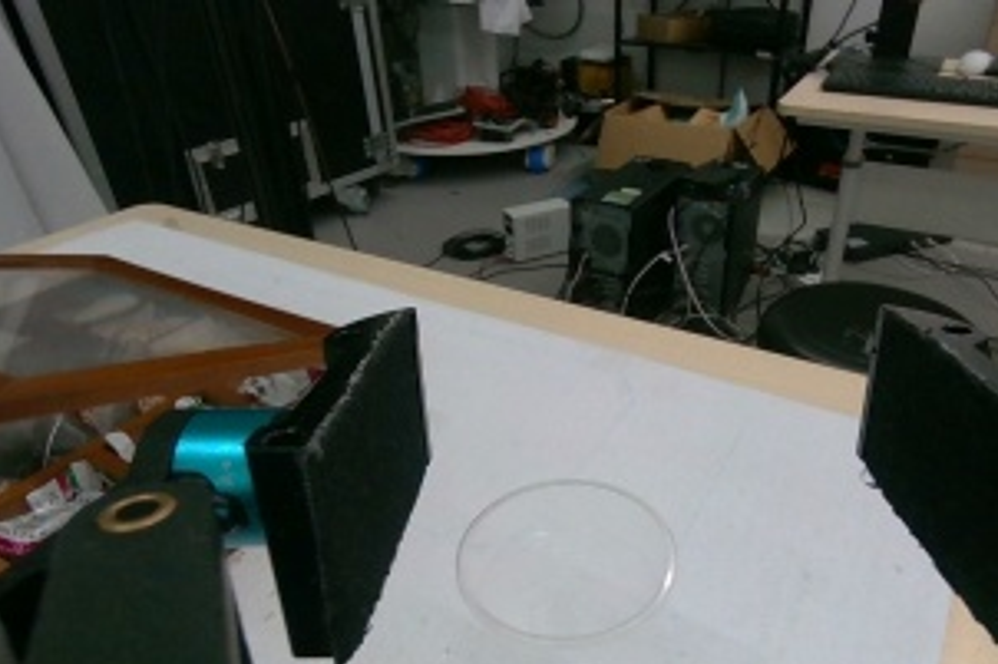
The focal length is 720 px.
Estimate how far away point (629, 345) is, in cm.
54.8
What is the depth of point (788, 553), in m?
0.35
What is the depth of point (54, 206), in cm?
184.4
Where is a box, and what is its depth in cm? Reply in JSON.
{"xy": [662, 123], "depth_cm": 255.2}
